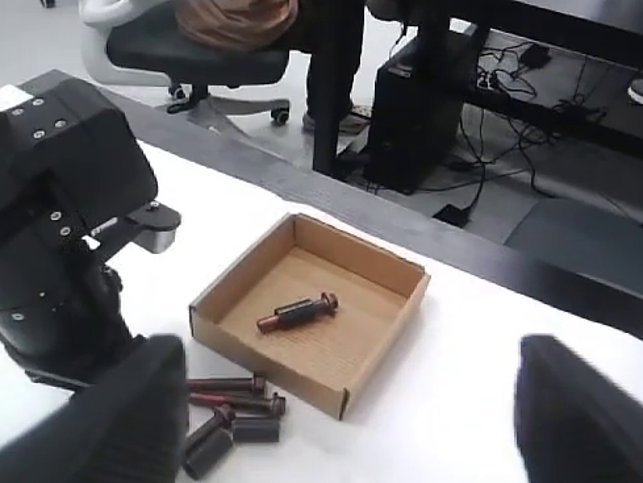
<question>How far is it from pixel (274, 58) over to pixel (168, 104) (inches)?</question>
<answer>15.4 in</answer>
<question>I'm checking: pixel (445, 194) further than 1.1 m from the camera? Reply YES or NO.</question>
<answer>YES</answer>
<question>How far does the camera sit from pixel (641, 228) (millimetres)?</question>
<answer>1204 mm</answer>
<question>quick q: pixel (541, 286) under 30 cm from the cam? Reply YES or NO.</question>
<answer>NO</answer>
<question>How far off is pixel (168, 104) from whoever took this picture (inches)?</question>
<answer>73.4 in</answer>
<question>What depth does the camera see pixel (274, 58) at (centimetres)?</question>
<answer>164.4 cm</answer>
